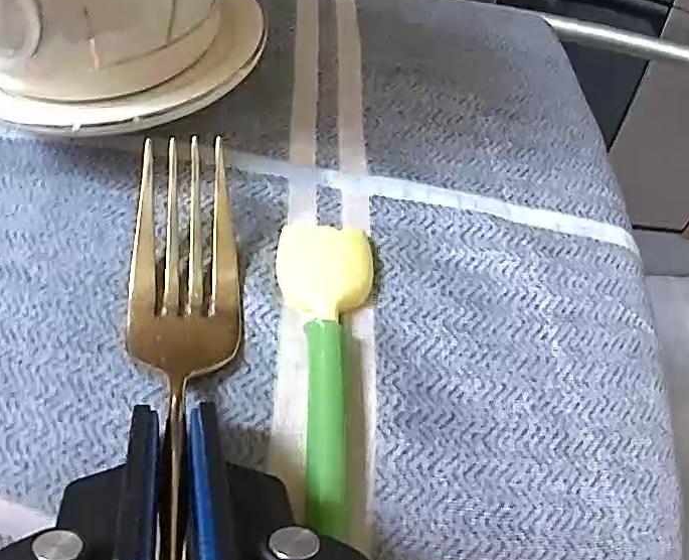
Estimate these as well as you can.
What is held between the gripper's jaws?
A gold fork
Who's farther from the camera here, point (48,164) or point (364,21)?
point (364,21)
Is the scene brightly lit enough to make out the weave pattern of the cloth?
Yes, the light is bright enough to see the cloth's zigzag weave.
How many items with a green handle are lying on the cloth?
There is one item with a green handle.
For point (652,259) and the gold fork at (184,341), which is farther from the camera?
point (652,259)
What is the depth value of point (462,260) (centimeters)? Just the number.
16.5
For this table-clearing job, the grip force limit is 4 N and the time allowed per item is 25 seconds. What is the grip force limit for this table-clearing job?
4 N
